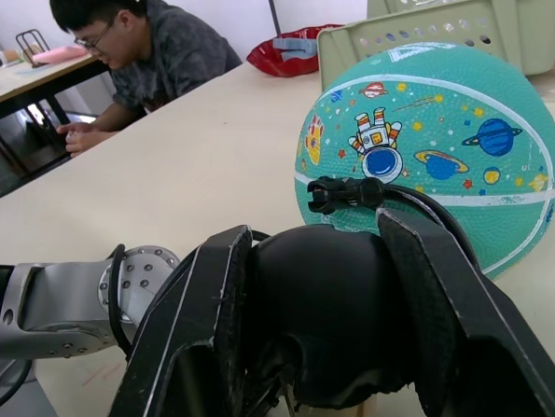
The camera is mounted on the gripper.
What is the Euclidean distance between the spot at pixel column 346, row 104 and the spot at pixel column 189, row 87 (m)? It comes to 0.936 m.
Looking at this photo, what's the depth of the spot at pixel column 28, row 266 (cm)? Around 24.2 cm.
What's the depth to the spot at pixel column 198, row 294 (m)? The depth is 0.062 m.
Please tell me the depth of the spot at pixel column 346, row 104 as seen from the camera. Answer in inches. The depth is 9.0 in.
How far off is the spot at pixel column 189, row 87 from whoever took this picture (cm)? 106.6 cm, roughly.
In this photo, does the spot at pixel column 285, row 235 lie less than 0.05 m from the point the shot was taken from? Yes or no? no
